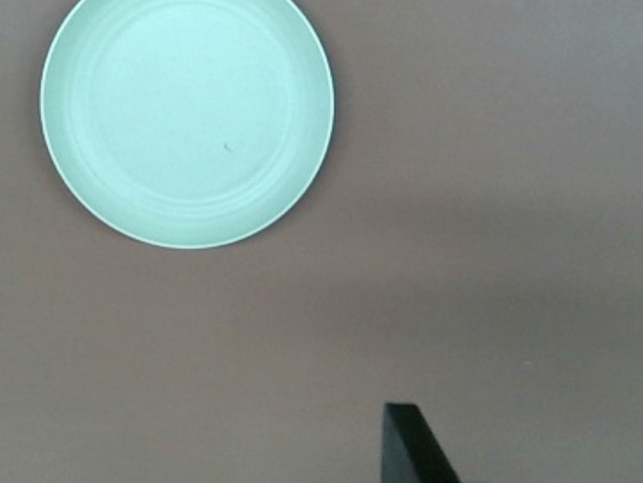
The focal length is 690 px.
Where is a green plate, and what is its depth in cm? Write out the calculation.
Pixel: (189, 86)
Opposite edges: (41, 102), (333, 102)
Apparent size = 333 − 41 = 292 px
Real size ≈ 22.8 cm
Distance = focal length × real size / apparent size = 690 × 22.8 / 292 = 53.9 cm
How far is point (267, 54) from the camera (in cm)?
54.2
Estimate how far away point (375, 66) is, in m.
0.548
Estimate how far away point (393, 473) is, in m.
0.138
